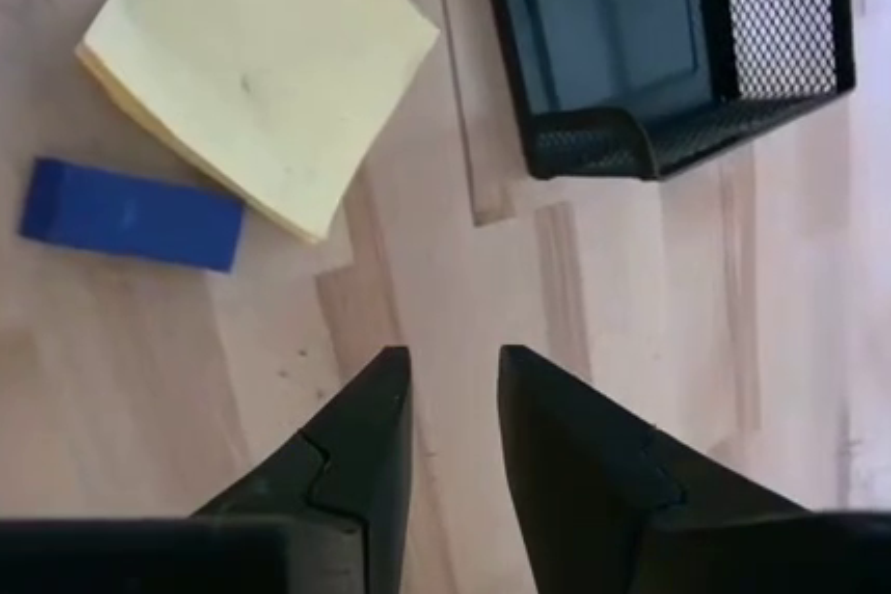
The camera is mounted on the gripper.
depth reading for the yellow sticky note	17.7 cm.
the blue eraser est. width	1.9 cm.
est. length of the blue eraser	4.9 cm.
camera depth of the blue eraser	16.0 cm.
